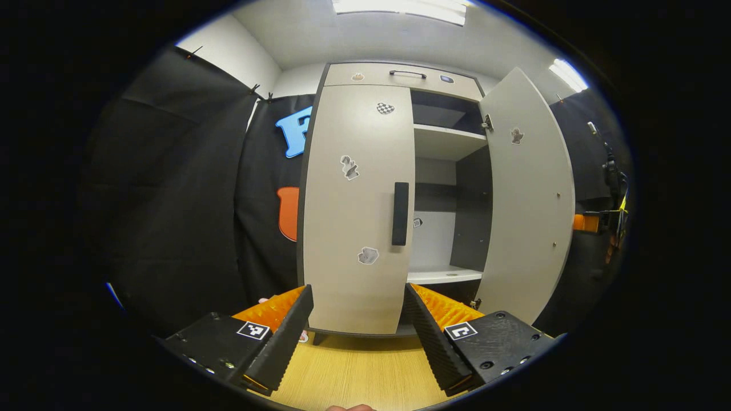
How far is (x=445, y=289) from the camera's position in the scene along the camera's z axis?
1.803ft

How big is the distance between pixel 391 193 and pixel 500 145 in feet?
1.087

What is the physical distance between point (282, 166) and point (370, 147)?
633 mm

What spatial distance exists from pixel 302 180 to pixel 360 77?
0.368 metres

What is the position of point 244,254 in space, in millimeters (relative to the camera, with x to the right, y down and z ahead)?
(-654, 292, 813)

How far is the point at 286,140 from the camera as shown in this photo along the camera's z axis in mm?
843

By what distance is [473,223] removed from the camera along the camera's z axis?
528mm

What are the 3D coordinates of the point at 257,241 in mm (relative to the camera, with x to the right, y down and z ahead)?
(-557, 201, 823)

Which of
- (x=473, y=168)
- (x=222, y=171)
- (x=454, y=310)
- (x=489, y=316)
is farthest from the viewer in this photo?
(x=222, y=171)

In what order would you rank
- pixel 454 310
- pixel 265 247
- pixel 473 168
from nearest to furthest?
pixel 454 310
pixel 473 168
pixel 265 247

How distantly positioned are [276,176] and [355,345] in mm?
910

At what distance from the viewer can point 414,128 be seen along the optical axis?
0.402 meters

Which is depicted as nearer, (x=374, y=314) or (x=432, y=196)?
(x=374, y=314)

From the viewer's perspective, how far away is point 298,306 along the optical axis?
0.107 m

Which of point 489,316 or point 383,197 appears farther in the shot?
point 383,197

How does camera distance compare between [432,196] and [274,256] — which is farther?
[274,256]

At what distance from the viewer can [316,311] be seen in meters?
0.391

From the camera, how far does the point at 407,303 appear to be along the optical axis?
0.448 ft

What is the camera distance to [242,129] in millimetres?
726

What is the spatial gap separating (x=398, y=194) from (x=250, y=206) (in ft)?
2.609

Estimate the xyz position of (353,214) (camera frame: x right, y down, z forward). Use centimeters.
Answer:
(-2.4, 1.6, 38.6)

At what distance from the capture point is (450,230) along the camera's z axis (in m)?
0.666

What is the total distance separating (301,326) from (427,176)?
670 mm
